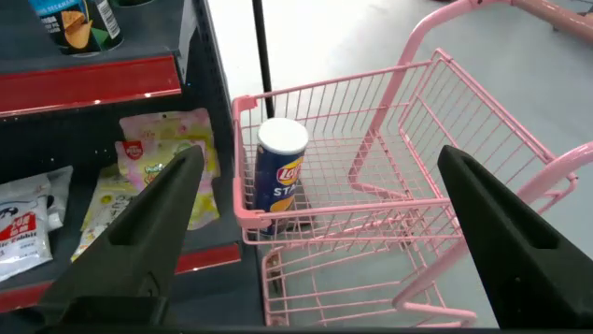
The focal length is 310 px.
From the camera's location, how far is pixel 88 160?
0.761 meters

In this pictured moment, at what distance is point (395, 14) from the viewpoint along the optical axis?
253.1 centimetres

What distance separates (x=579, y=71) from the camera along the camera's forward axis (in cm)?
218.4

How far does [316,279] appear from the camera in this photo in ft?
3.523

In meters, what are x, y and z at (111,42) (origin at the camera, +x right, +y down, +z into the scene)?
(-0.203, -0.136, 0.330)

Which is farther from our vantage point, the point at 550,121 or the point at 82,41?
the point at 550,121

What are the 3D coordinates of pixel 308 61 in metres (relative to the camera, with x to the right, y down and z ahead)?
(0.082, -0.727, 2.094)

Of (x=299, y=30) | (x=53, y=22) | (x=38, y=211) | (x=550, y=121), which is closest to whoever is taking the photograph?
(x=53, y=22)

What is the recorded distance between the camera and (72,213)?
27.24 inches

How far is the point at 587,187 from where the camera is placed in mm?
1390

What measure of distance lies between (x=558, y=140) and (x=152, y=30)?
82.97 inches

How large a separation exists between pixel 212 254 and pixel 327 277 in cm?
56.2

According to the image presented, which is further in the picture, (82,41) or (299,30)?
(299,30)

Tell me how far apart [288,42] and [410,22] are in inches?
40.71

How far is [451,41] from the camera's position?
97.40 inches

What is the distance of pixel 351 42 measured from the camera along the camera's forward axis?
2.254m

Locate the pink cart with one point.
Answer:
[325,218]

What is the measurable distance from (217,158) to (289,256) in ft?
1.830
